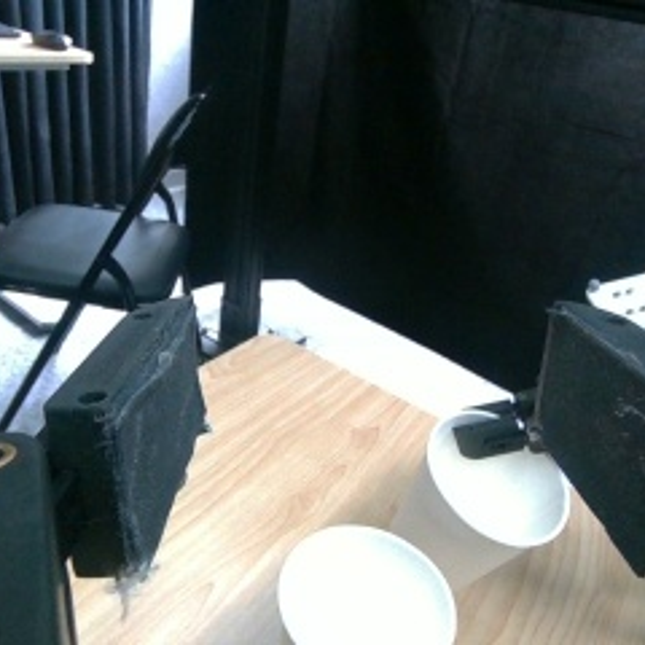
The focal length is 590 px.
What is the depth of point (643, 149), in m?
1.089
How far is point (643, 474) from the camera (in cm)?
7.7
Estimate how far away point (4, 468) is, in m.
0.066
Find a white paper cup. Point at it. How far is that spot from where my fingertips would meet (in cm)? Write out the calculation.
Where the fingertips would meet: pixel (367, 362), depth ≈ 11.4 cm
White paper cup: pixel (361, 587), depth ≈ 31.7 cm
Forward = object depth − fingertip depth = 31.7 − 11.4 = 20.3 cm
Right of the fingertips ≈ 1.4 cm
Down from the fingertips ≈ 13.6 cm
Total distance = √(forward² + right² + down²) = √(20.3² + 1.4² + 13.6²) = 24.5 cm
